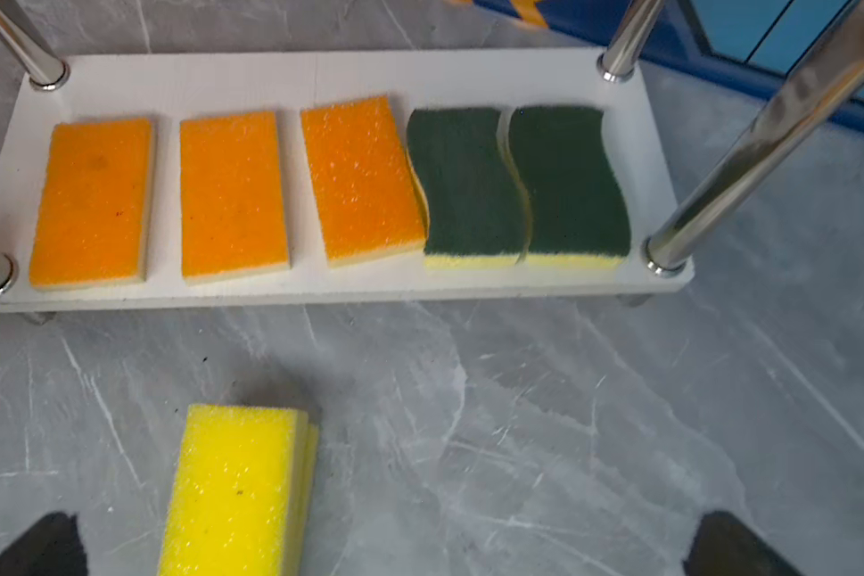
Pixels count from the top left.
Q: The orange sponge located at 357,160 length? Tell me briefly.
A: close to 11.4 cm
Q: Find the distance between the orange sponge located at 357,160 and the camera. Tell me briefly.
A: About 43.0 cm from the camera.
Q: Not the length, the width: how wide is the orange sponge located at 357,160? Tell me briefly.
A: Around 6.9 cm across.
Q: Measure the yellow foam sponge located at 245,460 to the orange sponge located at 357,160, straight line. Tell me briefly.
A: 19.7 cm
